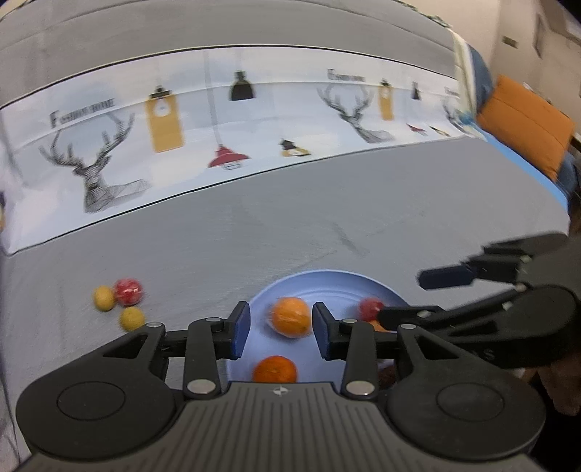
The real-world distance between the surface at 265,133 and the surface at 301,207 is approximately 231 millimeters.
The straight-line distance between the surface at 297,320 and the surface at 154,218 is 253 millimeters.
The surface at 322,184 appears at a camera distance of 449 millimeters.
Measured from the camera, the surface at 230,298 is 280 millimeters away.
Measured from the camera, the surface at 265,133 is 534 millimeters away.
